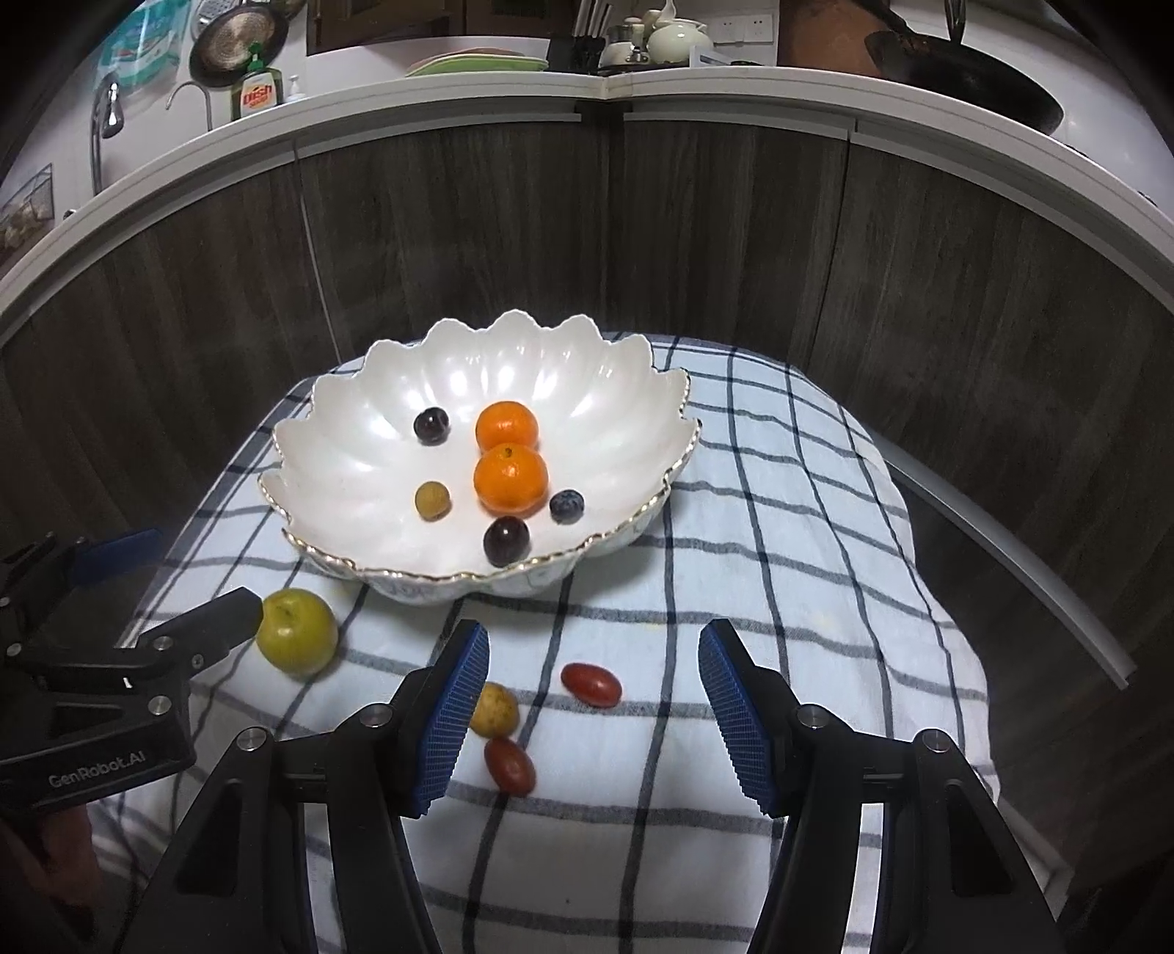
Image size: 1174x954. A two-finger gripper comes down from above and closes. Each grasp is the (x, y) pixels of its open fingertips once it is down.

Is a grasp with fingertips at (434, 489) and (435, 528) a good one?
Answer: Yes

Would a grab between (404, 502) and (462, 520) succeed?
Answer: Yes

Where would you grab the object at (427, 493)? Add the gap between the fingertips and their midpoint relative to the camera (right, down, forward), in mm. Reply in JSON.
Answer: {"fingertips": [[435, 542], [436, 477]], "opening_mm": 59, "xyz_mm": [-101, 0, 280]}

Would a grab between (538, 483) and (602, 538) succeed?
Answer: No

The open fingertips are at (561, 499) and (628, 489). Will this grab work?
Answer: No

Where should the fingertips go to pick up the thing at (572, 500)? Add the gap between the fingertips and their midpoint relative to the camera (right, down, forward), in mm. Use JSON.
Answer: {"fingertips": [[541, 528], [594, 492]], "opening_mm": 44, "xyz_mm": [-14, 2, 279]}

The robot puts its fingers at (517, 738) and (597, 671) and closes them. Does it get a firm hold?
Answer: No

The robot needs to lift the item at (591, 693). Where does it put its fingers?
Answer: [[567, 718], [614, 658]]

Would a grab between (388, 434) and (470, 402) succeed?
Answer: No

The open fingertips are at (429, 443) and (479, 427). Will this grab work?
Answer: No

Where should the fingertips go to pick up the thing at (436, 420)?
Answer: [[400, 446], [467, 420]]

